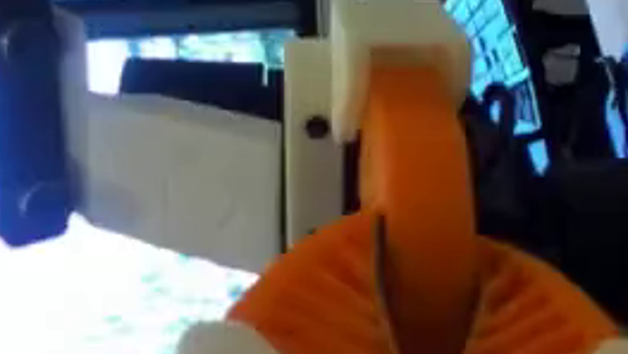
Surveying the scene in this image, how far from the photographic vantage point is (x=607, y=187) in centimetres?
41.8

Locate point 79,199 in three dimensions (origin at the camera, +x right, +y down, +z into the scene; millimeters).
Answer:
(-94, 9, 369)

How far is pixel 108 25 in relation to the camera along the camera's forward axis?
397.5 cm

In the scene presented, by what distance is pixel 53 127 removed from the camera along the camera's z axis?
1.173 ft

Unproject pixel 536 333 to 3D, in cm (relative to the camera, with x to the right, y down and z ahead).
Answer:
(4.1, 2.9, 15.6)

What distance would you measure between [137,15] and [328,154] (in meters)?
3.84

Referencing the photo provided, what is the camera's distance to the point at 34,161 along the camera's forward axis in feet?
1.18

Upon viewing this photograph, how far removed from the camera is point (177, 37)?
3961 mm

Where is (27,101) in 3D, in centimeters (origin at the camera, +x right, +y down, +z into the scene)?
(-10.8, -2.9, 35.0)

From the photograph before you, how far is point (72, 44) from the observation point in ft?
1.15

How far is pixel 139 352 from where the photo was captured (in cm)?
302.8

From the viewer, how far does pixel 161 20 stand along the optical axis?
397.5 centimetres

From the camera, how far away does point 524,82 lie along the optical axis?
0.74 metres

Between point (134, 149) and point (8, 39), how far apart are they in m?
0.06
